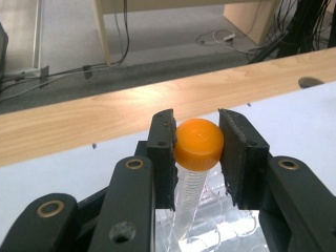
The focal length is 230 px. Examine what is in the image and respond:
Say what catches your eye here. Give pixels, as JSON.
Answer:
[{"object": "clear rack", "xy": [215, 234]}, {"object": "orange cap", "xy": [200, 143]}]

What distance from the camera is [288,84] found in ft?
1.203

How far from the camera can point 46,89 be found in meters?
1.345

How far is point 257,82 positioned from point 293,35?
117.6 centimetres

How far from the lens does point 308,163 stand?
24.2 centimetres

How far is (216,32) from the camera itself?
1.906 m

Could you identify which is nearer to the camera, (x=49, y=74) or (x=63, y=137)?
(x=63, y=137)

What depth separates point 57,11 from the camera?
2.078 metres

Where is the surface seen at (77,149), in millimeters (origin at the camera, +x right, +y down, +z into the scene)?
(-96, 25, 243)

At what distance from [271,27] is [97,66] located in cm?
128.0

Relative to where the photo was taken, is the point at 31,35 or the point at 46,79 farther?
the point at 31,35

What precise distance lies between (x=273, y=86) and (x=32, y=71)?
1530 millimetres

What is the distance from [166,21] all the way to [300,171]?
84.97 inches

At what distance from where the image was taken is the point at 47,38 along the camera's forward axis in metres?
1.755

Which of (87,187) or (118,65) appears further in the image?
(118,65)

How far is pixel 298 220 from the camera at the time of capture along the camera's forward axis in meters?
0.050

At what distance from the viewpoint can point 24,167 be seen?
22.5cm

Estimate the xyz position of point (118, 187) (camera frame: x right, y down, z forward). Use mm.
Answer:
(-13, 16, 61)
